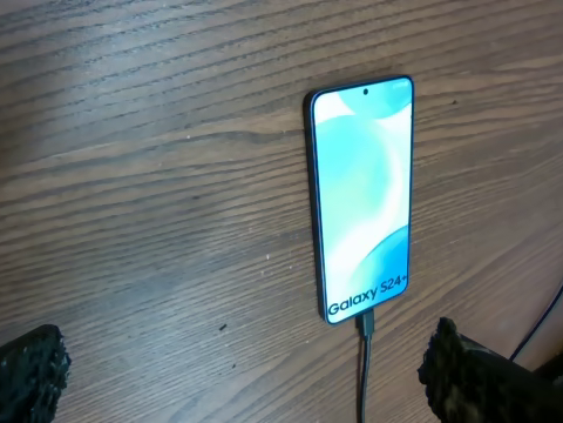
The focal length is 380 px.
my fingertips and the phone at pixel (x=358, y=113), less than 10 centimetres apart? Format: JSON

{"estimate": false}

